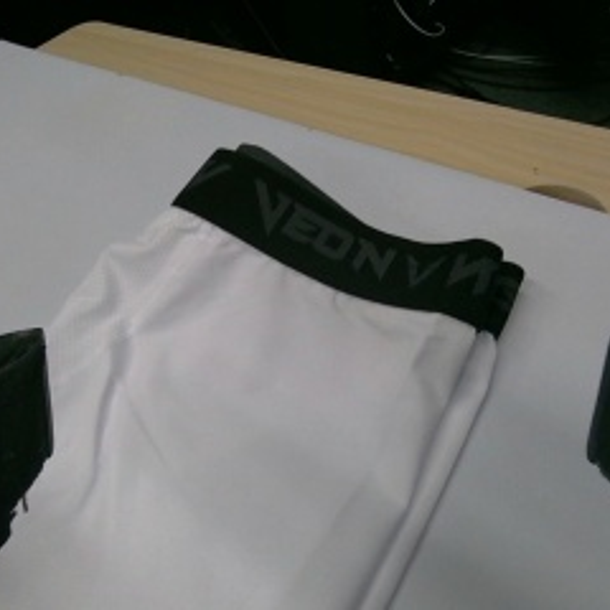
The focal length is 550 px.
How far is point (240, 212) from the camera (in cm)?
24.5
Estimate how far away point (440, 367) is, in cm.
20.7
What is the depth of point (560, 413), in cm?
19.6
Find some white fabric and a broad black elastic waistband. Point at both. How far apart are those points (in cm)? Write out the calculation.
White fabric: at (265, 400), depth ≈ 22.4 cm
Broad black elastic waistband: at (453, 278), depth ≈ 21.1 cm
Offset in the image plane ≈ 8.7 cm
Depth offset = 22.4 − 21.1 = 1.3 cm
Distance = √(offset in the image plane² + depth offset²) = √(8.7² + 1.3²) = 8.8 cm
